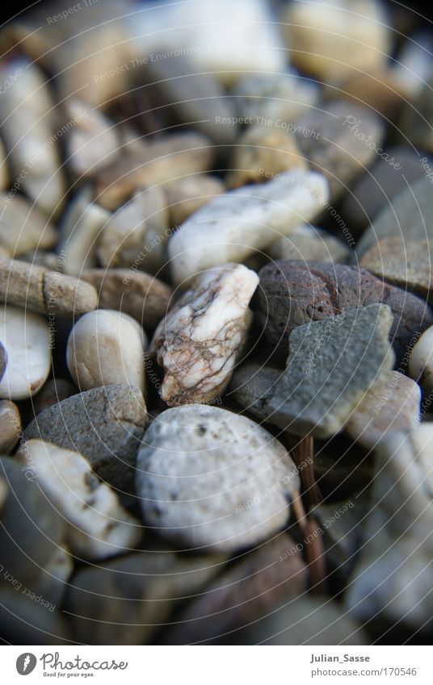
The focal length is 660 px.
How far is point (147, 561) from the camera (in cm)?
8.8
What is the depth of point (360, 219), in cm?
13.2
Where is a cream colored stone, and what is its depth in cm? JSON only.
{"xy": [245, 223], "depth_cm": 11.8}
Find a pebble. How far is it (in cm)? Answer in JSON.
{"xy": [214, 478], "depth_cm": 9.1}
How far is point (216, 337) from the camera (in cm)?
10.4
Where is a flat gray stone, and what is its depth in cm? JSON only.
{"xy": [331, 370], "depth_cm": 9.5}
